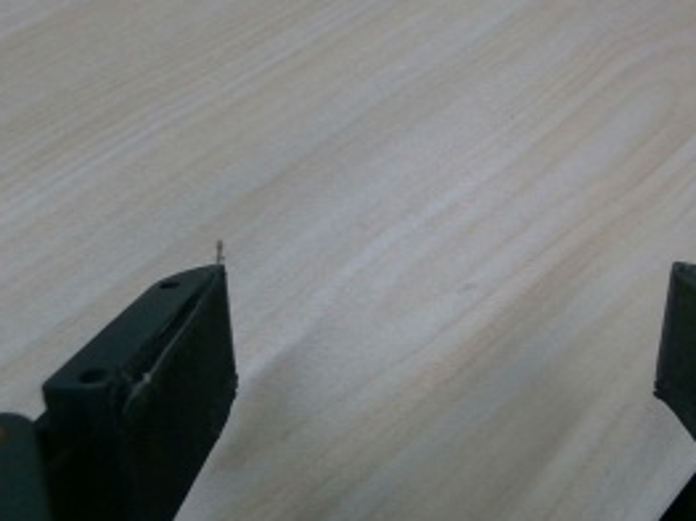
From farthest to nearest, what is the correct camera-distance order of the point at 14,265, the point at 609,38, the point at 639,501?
1. the point at 609,38
2. the point at 14,265
3. the point at 639,501

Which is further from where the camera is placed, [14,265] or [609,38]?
[609,38]

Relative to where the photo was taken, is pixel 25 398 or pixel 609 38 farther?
pixel 609 38

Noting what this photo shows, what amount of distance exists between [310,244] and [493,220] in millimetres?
41

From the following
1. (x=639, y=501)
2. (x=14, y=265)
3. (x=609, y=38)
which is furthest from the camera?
(x=609, y=38)

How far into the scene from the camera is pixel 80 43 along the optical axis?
15.4cm

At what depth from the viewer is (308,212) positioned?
13.0cm

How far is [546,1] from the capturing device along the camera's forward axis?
16.0cm

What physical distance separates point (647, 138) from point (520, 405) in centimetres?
7.8

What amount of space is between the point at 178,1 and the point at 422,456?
0.442ft

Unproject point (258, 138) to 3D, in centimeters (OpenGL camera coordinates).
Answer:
(-2.1, 2.9, -13.9)

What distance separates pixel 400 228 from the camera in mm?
127

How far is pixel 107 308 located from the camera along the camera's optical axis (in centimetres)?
12.1

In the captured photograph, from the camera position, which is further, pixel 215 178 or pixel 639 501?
pixel 215 178

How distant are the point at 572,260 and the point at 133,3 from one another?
0.134 meters

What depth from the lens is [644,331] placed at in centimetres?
11.6

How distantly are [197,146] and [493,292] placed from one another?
3.01 inches

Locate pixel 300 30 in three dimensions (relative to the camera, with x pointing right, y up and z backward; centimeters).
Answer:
(-1.2, 6.2, -15.5)

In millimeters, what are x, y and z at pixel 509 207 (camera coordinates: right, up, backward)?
(38, 12, -130)

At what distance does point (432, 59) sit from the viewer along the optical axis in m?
0.150

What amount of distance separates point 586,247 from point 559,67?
0.179 feet

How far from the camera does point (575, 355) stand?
4.49 inches

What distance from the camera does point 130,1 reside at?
161mm
